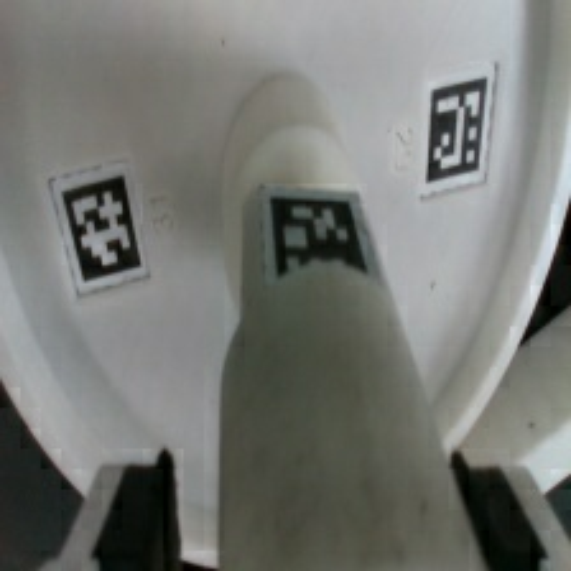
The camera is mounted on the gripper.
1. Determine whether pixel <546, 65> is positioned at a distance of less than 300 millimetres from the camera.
yes
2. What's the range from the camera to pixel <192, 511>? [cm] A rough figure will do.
18 centimetres
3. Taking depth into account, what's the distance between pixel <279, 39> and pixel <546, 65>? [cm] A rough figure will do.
10 centimetres
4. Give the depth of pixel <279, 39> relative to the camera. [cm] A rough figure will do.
13 centimetres
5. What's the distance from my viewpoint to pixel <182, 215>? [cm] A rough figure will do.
14 centimetres
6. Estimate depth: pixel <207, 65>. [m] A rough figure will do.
0.13 metres
